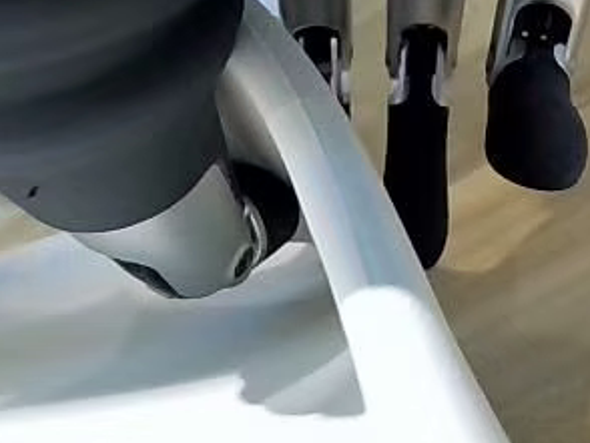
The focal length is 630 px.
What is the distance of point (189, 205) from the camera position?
9.0cm

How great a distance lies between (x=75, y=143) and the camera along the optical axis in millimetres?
72

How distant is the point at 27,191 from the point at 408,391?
0.050m

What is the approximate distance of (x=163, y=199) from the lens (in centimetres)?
8.6

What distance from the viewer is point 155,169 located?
81 mm

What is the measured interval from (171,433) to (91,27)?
0.293 ft

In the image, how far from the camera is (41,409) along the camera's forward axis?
14.5 centimetres

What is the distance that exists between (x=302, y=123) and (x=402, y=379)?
3.4 centimetres

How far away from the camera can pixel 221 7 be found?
0.236 feet

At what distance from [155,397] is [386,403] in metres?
0.085

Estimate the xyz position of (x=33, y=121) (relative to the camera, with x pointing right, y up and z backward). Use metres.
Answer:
(-0.027, 0.011, -0.070)

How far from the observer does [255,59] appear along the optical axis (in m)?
0.083

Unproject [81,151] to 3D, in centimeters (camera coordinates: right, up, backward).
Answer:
(-2.3, 0.8, -7.4)

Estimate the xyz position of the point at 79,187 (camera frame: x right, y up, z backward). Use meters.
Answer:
(-0.026, 0.004, -0.080)

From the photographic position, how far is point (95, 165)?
0.076 m

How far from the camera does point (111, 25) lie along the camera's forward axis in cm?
6.2
